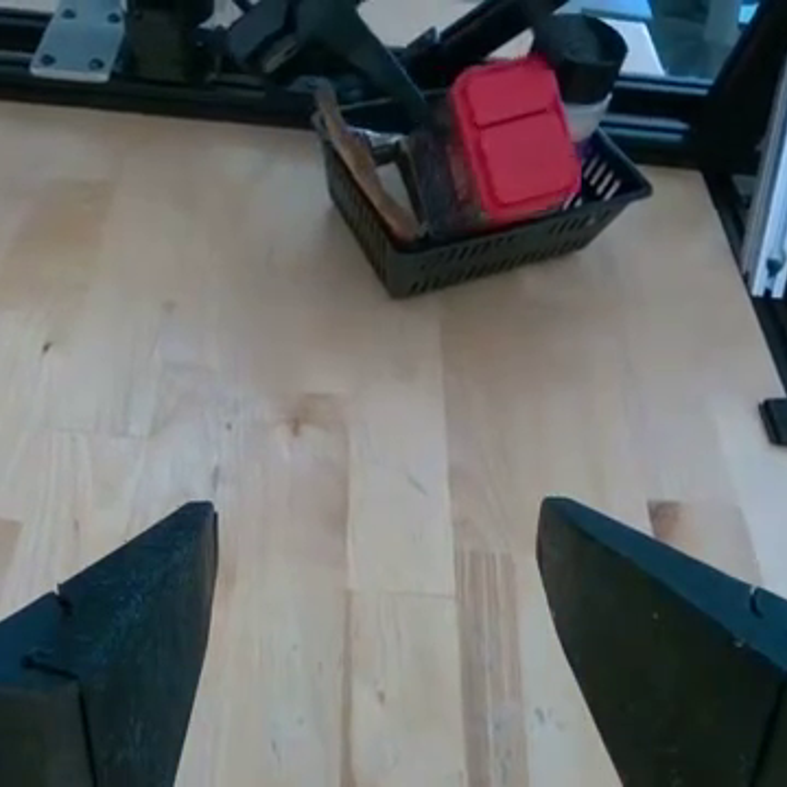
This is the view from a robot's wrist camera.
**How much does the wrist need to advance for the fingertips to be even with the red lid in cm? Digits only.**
24.4

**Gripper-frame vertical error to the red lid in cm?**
5.5 up

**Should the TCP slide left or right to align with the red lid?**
right

